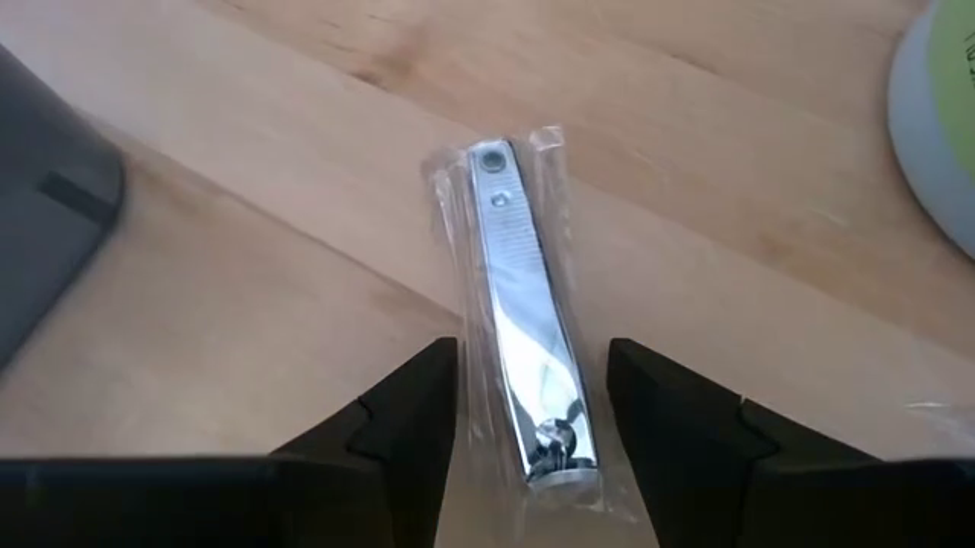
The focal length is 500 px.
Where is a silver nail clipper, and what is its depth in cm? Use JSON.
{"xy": [540, 370], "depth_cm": 10.6}
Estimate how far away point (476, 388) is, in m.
0.111
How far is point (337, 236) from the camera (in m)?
0.125
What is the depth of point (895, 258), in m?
0.116
